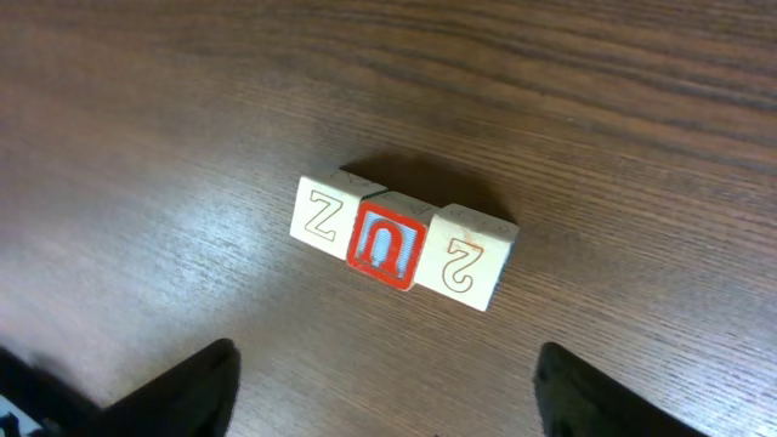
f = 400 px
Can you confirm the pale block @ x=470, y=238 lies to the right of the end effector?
Yep
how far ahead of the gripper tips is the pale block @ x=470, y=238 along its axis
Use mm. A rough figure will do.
57 millimetres
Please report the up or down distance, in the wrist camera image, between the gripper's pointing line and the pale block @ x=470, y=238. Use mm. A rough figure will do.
4 millimetres up
